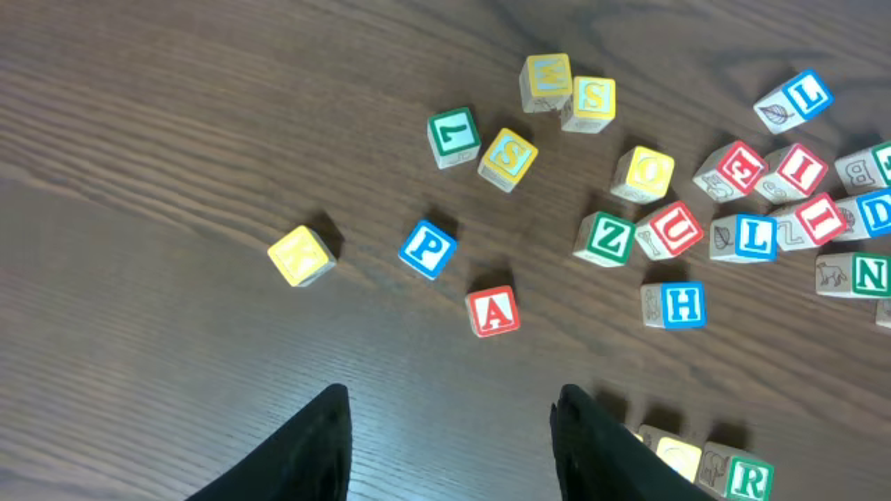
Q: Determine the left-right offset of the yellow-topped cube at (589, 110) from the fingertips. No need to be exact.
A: right: 10 cm
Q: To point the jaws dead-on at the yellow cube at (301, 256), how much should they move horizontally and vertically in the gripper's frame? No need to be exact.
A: left: 10 cm, down: 6 cm
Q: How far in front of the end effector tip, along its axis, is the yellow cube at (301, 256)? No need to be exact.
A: 20 cm
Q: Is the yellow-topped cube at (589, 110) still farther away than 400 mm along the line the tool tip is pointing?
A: no
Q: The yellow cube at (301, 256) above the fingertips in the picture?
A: yes
